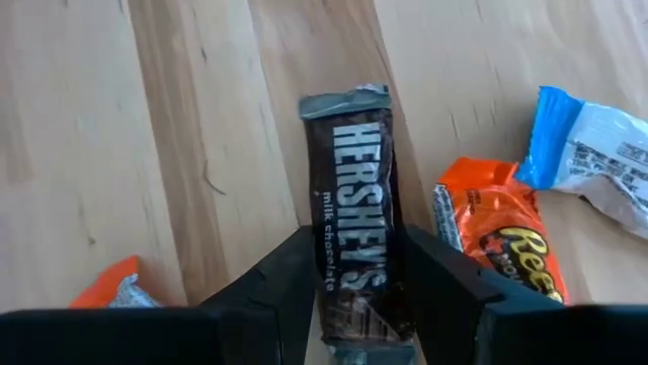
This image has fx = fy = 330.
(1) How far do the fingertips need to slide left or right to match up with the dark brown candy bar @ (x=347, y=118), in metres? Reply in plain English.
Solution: Just about 0.005 metres left.
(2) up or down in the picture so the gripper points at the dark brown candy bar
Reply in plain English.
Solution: The gripper should go up.
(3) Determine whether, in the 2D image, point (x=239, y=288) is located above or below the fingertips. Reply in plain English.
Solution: Point (x=239, y=288) appears below the fingertips in the 2D image.
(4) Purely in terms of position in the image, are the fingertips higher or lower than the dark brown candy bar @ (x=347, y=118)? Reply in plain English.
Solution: The fingertips are lower in the image.
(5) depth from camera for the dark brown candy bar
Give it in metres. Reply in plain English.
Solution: About 0.100 metres.
